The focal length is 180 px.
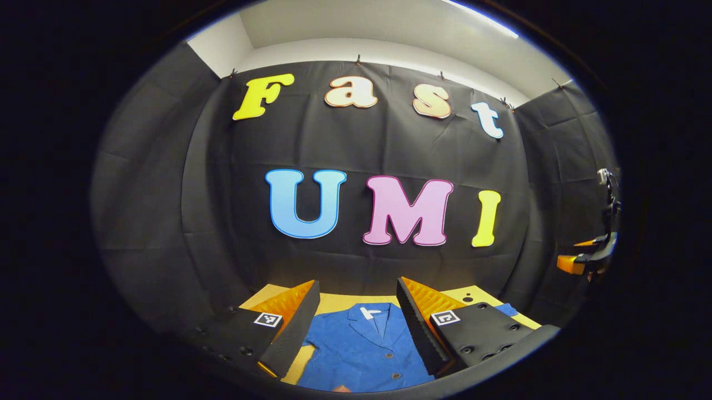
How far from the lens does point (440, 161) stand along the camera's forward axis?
63.5cm

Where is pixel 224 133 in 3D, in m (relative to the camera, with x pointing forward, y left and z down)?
(0.600, 0.613, -0.381)

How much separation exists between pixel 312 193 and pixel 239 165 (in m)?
0.37

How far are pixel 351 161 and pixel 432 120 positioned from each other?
1.333 feet

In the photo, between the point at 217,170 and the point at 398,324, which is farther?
the point at 217,170

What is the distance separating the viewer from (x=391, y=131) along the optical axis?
62.6 cm

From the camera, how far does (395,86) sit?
2.045 feet

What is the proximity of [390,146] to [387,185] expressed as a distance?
16.9 centimetres

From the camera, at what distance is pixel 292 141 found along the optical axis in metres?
0.63

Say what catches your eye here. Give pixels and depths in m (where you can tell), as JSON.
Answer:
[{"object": "wooden table", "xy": [339, 301], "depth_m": 0.643}, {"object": "blue button-front shirt", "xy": [361, 350]}]

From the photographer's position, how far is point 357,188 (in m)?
0.66

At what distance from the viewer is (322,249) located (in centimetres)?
68.3

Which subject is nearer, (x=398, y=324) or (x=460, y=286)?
(x=398, y=324)

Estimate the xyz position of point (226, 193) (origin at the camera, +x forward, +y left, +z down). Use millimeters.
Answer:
(642, 574, -61)

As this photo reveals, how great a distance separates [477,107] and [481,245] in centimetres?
75.9

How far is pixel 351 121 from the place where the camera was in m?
0.63

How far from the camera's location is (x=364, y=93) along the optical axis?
61.7 cm
